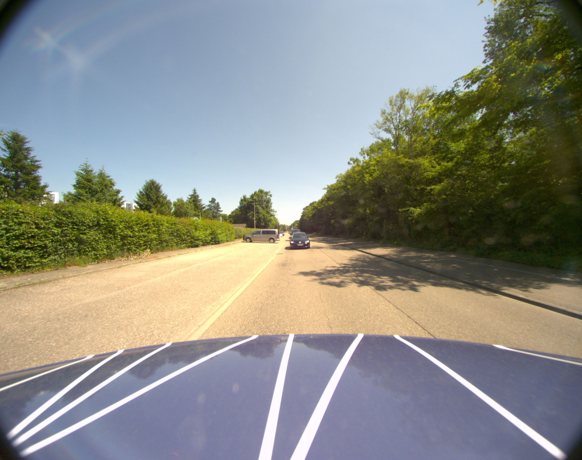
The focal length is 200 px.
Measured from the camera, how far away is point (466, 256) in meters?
10.6

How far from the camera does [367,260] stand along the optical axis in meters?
11.1

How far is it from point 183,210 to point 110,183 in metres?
19.2

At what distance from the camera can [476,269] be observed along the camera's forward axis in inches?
311

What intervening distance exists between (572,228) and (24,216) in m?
19.1

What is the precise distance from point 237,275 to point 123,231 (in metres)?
6.93

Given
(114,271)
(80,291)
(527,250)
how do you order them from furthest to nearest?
(527,250), (114,271), (80,291)

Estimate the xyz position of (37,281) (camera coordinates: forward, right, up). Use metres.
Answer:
(6.22, -7.76, -1.48)

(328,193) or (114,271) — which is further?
(328,193)

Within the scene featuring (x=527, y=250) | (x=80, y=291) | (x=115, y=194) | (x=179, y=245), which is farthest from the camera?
(x=115, y=194)

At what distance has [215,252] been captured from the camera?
15.3 m

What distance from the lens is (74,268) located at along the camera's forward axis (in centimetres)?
777

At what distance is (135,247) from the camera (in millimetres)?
10847

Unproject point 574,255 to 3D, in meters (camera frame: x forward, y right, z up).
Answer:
(8.20, 11.33, -0.92)

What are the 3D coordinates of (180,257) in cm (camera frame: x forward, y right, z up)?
(1217, -665, -149)

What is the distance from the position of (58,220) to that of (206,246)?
460 inches

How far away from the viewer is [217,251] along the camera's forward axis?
51.9ft

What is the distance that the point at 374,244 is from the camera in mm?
20123

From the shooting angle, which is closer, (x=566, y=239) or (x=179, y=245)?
(x=566, y=239)

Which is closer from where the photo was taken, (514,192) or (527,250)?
(514,192)

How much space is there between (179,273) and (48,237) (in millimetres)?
4343

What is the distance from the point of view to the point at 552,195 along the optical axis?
7228 millimetres

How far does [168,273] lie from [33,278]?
3751 mm
